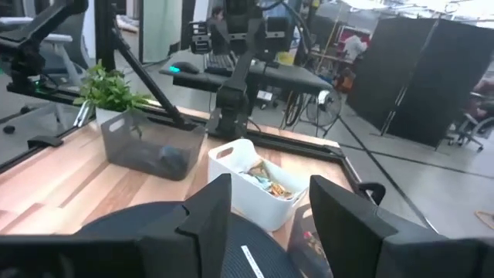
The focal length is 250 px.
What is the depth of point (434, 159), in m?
3.458
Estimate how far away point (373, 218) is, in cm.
6.7
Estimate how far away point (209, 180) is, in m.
0.518
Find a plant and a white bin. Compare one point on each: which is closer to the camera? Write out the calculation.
Plant: at (105, 89), depth ≈ 57.4 cm
White bin: at (268, 211), depth ≈ 44.1 cm
Depths: 44.1 < 57.4
Closer to the camera: white bin
